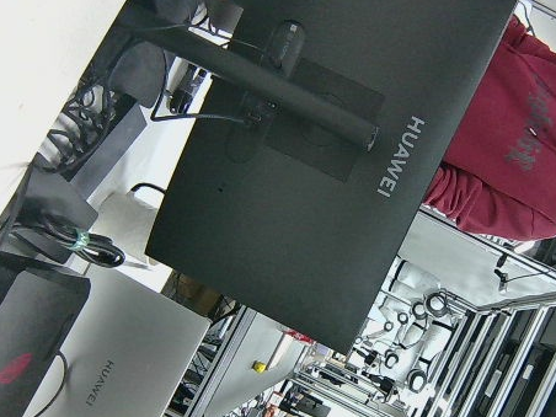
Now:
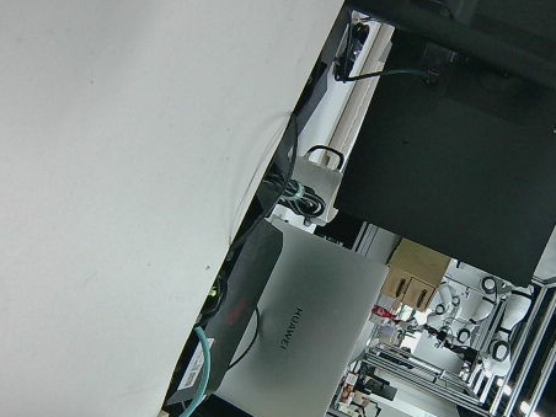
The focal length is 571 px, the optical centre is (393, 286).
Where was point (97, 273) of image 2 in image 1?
out of view
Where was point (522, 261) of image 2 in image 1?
[342, 323]
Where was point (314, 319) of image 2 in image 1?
[125, 374]
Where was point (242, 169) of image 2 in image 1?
out of view
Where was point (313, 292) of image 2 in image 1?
[127, 343]
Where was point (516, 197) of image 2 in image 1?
[336, 258]
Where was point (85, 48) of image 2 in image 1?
out of view
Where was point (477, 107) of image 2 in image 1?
[298, 159]
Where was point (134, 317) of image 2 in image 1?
out of view
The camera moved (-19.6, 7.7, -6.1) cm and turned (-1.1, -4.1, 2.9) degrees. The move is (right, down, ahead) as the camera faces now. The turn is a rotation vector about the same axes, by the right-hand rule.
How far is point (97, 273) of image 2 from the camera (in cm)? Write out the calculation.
Match in image 1: out of view, so can't triangulate
Estimated depth ≈ 39.5 cm
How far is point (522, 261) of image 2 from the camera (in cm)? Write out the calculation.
Match in image 1: (342, 323)
Lens distortion: small
Corrected for the turn = (342, 323) rotated by (1.1, 4.1, -2.9) degrees = (385, 313)
Shift in x = 385 - 522 = -137 px
Pixels from centre = 385 - 393 = -8 px
Depth = (focal length * move right - pixels from centre * move ahead) / shift = (571 * (-19.6) - (-8) * (-6.1)) / (-137) = (-11191.6 - 48.8) / (-137) = -11240.4 / (-137) = 82.0 cm
